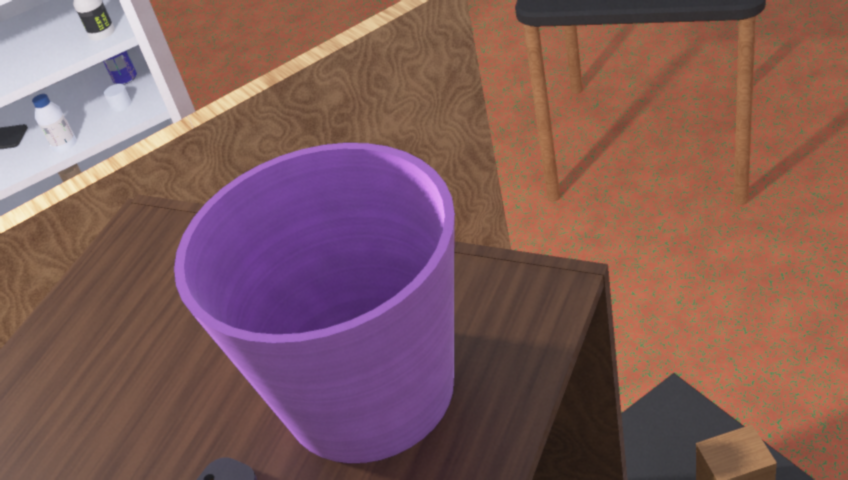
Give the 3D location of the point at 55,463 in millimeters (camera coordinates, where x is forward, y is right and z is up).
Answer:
(366, -132, -80)

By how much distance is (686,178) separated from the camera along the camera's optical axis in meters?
2.130

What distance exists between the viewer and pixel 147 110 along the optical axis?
203.1cm

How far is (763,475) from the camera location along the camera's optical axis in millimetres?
806

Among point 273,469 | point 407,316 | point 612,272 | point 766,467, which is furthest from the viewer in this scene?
point 612,272

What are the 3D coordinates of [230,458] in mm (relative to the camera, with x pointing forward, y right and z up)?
(350, -66, -75)

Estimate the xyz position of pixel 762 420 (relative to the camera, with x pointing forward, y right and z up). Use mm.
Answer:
(1673, 556, -296)

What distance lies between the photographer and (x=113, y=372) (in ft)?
1.292

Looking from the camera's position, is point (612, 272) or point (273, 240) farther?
point (612, 272)

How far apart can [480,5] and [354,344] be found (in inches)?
102.14

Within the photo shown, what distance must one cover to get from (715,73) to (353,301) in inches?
84.87

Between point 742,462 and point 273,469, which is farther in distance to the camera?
point 742,462

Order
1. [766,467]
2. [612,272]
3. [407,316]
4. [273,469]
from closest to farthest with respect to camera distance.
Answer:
[407,316]
[273,469]
[766,467]
[612,272]

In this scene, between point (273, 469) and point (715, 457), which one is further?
point (715, 457)

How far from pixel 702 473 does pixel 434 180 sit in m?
0.600

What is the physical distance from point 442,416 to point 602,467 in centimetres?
15.4

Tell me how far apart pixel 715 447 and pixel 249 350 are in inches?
24.24

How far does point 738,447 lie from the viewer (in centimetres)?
81.5

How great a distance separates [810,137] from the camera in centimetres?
215.0

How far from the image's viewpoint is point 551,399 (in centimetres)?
34.6

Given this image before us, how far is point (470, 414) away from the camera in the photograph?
0.348 m

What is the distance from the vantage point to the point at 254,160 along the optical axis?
87.9 centimetres

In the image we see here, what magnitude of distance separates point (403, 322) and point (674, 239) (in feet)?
5.867
